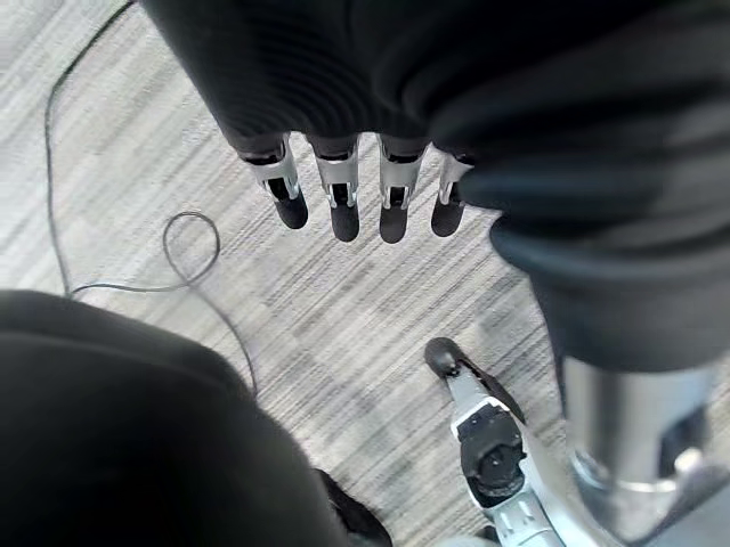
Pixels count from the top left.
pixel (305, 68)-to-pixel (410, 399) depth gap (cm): 49
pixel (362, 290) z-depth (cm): 56
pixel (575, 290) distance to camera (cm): 6
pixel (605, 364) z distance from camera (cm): 7
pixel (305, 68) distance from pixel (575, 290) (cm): 6
